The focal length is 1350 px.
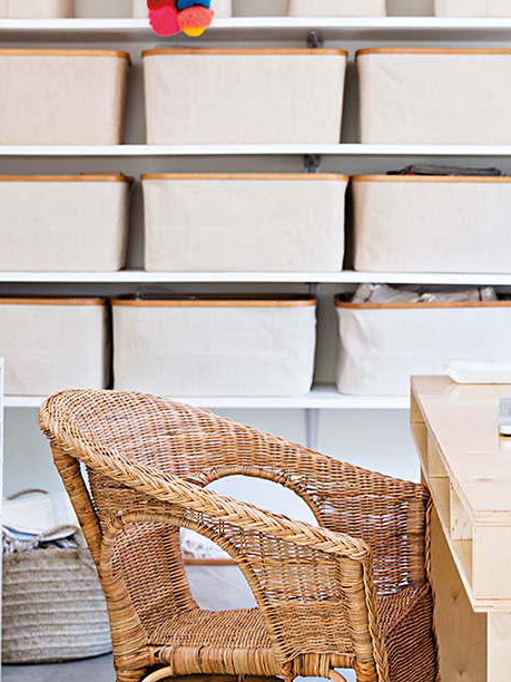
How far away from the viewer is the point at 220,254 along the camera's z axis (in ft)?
11.7

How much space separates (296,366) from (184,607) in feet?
4.32

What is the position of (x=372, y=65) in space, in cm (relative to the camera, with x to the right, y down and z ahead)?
(31, -72, 356)

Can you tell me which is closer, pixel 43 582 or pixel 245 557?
pixel 245 557

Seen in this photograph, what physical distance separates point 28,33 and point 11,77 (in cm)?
27

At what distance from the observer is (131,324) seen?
3556 mm

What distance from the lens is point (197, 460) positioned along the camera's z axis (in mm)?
2423

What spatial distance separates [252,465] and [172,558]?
0.22 m

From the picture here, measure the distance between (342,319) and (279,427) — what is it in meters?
0.56

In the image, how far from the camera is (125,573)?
2104mm

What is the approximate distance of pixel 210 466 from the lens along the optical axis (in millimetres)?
2422

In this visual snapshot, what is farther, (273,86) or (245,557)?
(273,86)

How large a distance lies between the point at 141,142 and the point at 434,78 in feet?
3.00

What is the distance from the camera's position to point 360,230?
357 cm

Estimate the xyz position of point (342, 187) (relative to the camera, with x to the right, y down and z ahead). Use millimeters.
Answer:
(226, -396, 3531)

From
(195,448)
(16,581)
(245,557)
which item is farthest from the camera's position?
(16,581)

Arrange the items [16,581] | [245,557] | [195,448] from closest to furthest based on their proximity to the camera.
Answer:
1. [245,557]
2. [195,448]
3. [16,581]

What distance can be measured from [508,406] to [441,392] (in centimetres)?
35

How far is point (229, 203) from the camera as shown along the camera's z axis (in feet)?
11.6

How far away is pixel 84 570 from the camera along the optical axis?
10.9ft

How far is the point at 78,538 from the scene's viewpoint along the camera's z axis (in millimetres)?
3526

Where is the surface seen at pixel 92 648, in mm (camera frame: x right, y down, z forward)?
(-407, 769, 3368)
